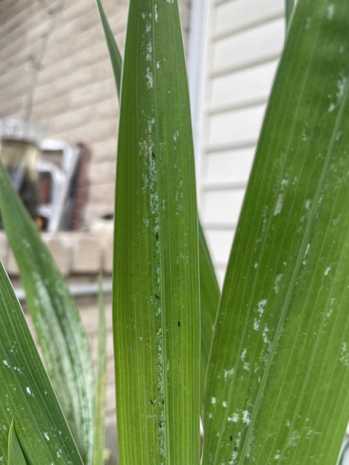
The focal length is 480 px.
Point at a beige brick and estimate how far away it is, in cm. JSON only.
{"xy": [86, 253], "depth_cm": 108.0}
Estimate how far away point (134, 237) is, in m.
0.453
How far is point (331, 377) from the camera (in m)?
0.438
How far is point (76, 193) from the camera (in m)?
1.407
